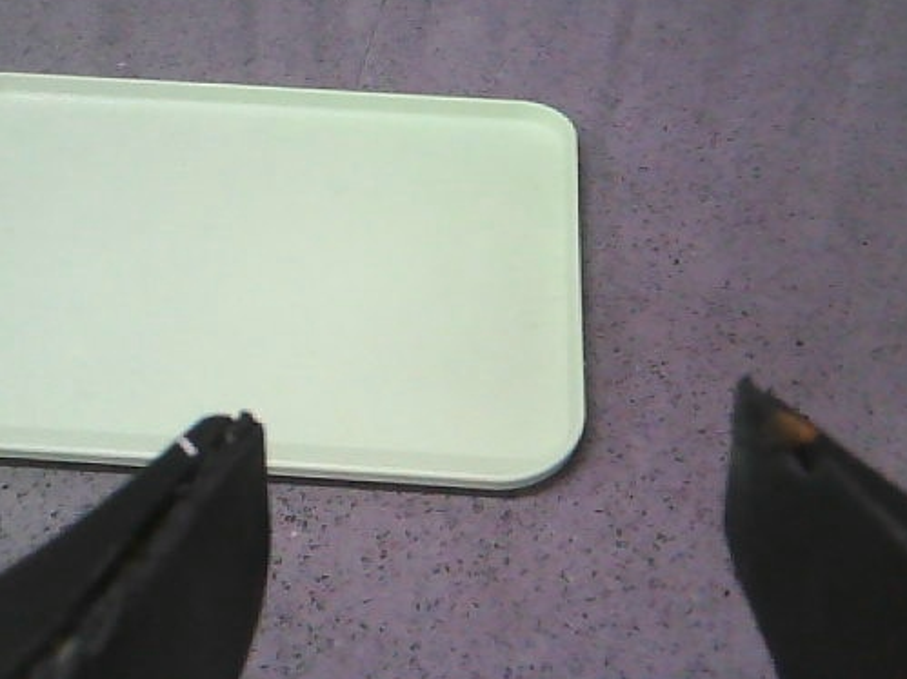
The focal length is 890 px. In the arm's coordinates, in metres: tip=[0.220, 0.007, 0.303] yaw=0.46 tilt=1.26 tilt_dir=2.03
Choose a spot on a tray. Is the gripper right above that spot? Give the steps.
Tray: pixel (139, 256)
Going straight down, the gripper lands: below the image
Gap right in the image ≈ -0.169 m
Gap up in the image ≈ 0.258 m
Image right, in the arm's axes = (cos(yaw), sin(yaw)) = (cos(0.46), sin(0.46)) = (0.896, 0.444)
Image up, in the arm's axes = (-sin(yaw), cos(yaw)) = (-0.444, 0.896)
Move = gap right × image right + gap up × image up = -0.169 × (0.896, 0.444) + 0.258 × (-0.444, 0.896) = (-0.266, 0.156) m
Goal = tip + move = (0.220, 0.007) + (-0.266, 0.156) = (-0.046, 0.163) m
Distance to move = √((-0.266)² + 0.156²) = 0.308 m
Lined up (within 0.02 m)? 0.308 ≥ 0.02, so no
